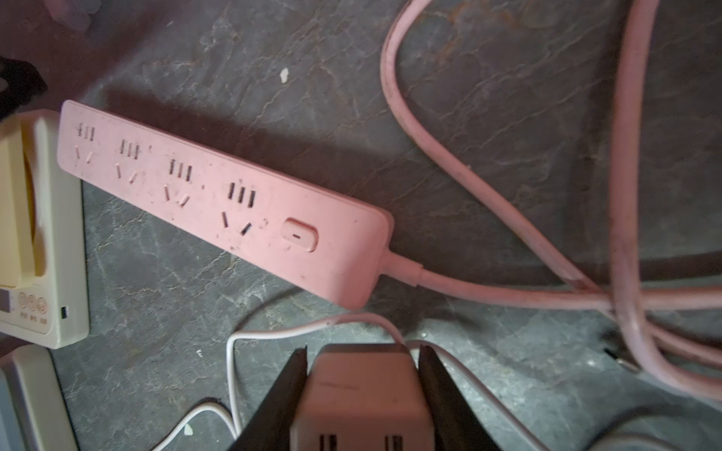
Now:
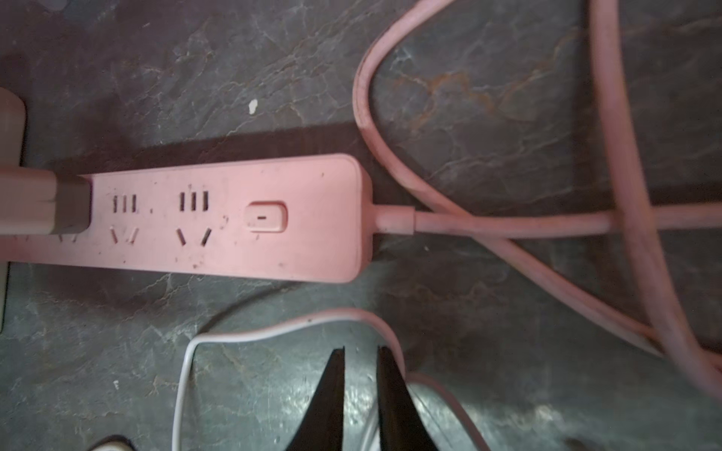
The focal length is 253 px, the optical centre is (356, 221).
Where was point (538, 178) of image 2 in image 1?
[567, 77]
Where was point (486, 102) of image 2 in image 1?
[508, 18]
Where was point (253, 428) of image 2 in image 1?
hidden
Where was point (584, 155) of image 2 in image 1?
[609, 46]
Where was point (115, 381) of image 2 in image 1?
[198, 350]
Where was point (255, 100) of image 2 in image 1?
[285, 69]
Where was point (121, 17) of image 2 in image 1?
[144, 22]
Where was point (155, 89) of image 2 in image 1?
[189, 81]
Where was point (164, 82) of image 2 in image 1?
[196, 72]
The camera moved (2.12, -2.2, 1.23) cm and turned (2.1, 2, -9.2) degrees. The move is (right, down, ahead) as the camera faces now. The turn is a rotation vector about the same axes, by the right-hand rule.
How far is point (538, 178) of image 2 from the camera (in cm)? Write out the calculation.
In image 1: (567, 77)
Lens distortion: small, but non-square pixels can throw off triangulation
Depth ≈ 9.8 cm
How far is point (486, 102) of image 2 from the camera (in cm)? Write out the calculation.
In image 1: (508, 18)
Lens distortion: small, but non-square pixels can throw off triangulation
Depth ≈ 10.4 cm
